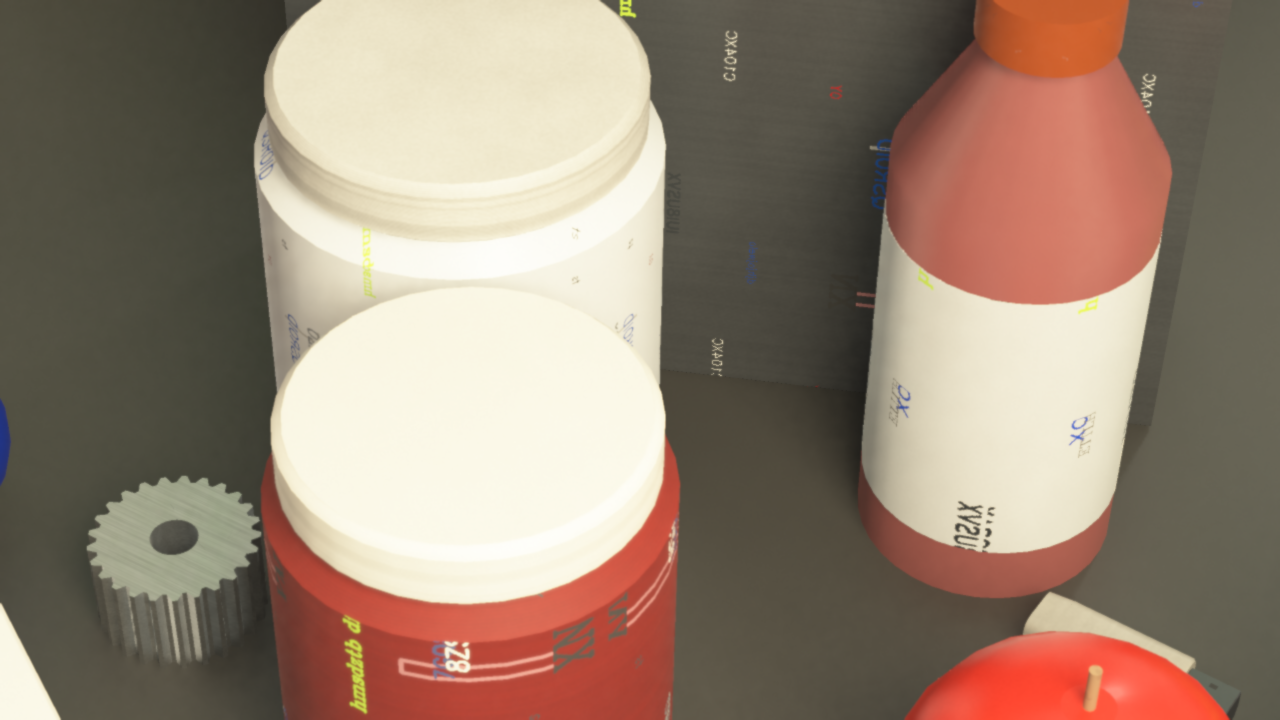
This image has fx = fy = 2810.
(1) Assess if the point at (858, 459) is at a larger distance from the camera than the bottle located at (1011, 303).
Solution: yes
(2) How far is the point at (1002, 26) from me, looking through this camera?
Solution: approximately 55.5 cm
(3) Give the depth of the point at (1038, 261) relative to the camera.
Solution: approximately 57.1 cm
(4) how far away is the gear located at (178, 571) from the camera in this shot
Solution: approximately 61.2 cm
